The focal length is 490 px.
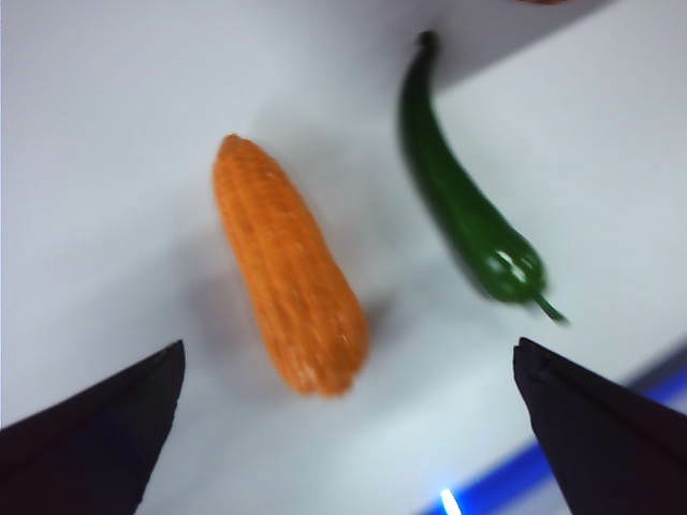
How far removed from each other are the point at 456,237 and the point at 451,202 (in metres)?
0.018

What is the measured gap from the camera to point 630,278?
270 mm

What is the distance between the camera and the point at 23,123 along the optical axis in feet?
0.931

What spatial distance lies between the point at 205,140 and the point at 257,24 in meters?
0.080

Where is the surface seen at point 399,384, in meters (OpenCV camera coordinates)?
(0.025, 0.066, 0.255)

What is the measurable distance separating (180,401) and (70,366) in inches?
2.43

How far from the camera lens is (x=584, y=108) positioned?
28.8cm

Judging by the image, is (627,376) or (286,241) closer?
(286,241)

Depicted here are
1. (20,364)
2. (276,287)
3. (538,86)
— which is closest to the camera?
(276,287)

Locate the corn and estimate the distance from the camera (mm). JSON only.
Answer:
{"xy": [291, 279], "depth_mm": 207}

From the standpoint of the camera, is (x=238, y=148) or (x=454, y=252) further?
(x=454, y=252)

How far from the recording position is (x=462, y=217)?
0.234 metres

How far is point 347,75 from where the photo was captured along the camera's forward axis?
29.2cm

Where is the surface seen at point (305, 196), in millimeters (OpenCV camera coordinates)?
(-27, -35, 278)

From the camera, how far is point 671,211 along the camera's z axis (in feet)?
0.911

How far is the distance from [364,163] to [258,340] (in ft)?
0.382

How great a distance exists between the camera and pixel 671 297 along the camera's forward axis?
26.9cm

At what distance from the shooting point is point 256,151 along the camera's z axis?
24.1 centimetres
